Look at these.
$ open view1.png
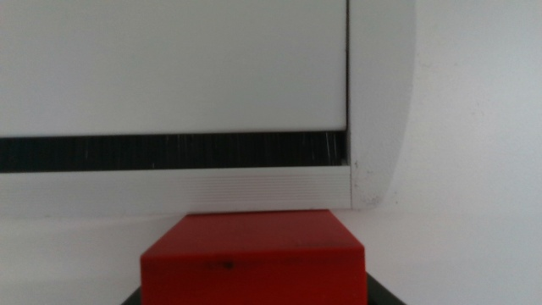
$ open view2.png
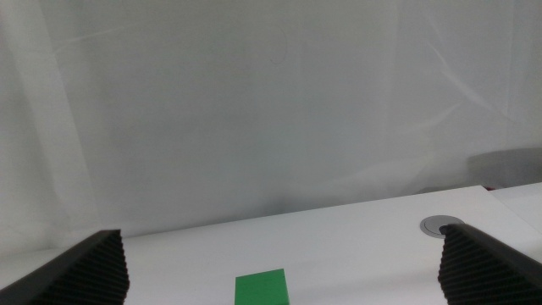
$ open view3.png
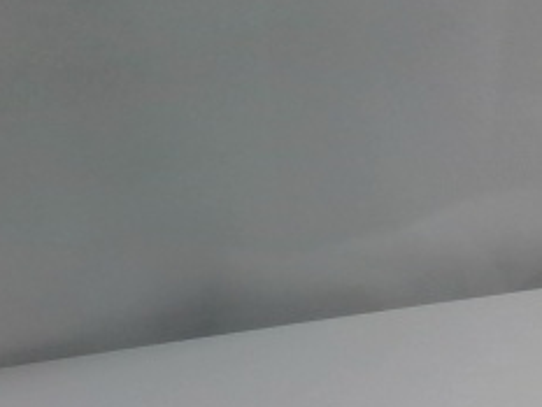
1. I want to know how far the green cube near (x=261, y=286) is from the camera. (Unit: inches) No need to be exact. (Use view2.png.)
15 in
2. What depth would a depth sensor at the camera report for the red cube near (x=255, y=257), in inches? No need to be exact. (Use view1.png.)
4 in
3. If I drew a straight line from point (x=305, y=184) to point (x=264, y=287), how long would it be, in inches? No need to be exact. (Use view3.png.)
3 in
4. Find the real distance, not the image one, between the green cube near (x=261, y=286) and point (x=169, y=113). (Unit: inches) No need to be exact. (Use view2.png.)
12 in
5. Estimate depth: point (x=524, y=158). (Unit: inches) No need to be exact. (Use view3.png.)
25 in
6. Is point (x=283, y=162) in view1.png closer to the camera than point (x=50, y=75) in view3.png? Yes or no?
yes
